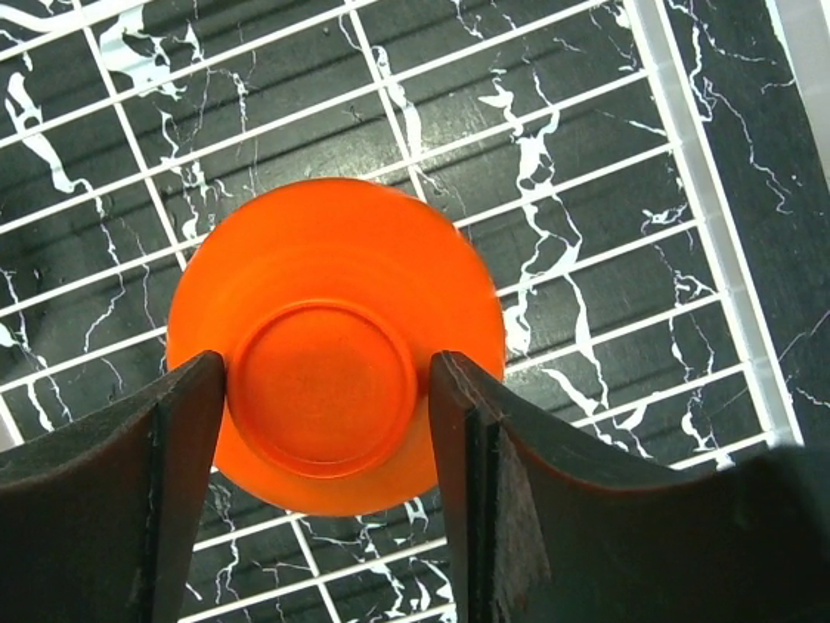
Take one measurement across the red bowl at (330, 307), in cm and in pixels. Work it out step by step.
Physical size ≈ 9.7 cm
Edge pixels: (240, 487), (420, 201)
Size in pixels = √((420 - 240)² + (487 - 201)²) = 338 px
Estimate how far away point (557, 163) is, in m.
0.235
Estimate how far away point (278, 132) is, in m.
0.236
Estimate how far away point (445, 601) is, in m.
0.260
